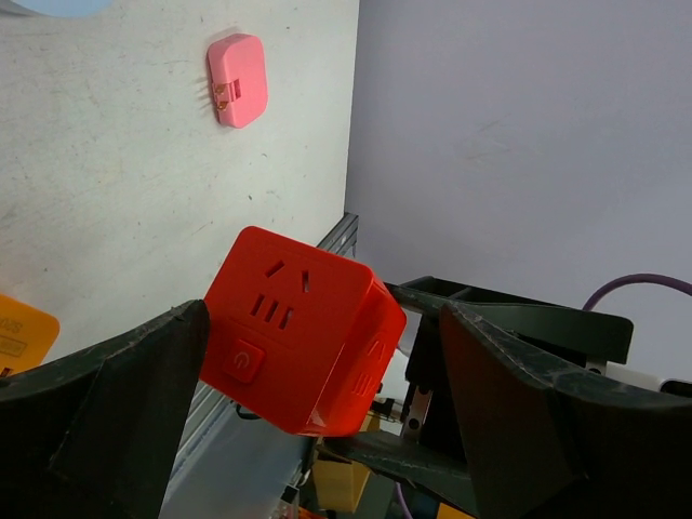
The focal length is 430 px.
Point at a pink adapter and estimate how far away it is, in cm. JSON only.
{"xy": [238, 79], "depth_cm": 33.0}
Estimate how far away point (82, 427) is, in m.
0.079
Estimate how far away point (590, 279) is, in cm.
67.7
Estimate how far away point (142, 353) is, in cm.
10.1
